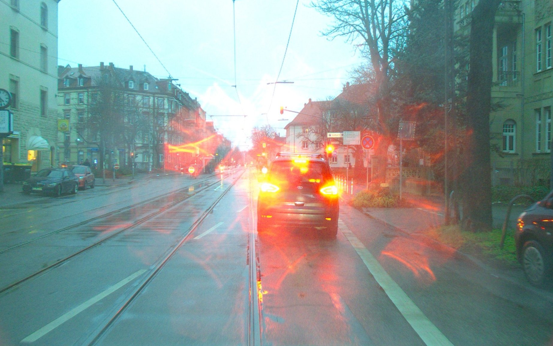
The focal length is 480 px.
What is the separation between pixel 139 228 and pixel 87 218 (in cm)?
322

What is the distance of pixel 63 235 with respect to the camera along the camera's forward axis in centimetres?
1088

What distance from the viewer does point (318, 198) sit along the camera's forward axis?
10.4 metres

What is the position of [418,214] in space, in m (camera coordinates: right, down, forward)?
(4.78, 1.32, 16.28)

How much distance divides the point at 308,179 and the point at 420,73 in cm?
1662

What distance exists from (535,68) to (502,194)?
28.5ft

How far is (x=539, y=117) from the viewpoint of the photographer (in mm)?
25472

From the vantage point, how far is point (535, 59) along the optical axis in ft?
83.5

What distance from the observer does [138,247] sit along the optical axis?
361 inches

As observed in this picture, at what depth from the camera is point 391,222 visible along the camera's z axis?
566 inches

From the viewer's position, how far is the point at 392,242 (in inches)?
409

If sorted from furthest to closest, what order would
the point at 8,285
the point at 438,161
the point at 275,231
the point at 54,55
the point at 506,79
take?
the point at 54,55, the point at 506,79, the point at 438,161, the point at 275,231, the point at 8,285

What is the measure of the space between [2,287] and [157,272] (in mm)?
1939

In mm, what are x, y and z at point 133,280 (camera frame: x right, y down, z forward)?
(-1930, 1381, 6562)

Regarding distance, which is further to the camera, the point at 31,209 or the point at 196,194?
the point at 196,194

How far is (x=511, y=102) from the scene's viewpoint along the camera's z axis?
86.8 feet

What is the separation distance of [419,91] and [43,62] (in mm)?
31759

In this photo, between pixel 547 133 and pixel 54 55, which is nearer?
pixel 547 133

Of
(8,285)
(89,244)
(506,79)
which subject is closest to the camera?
(8,285)

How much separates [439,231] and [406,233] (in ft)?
5.65

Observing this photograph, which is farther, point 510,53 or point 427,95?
point 510,53

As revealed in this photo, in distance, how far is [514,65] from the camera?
27.9 m

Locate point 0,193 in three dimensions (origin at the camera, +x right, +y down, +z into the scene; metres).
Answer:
(-14.22, 1.01, 24.96)
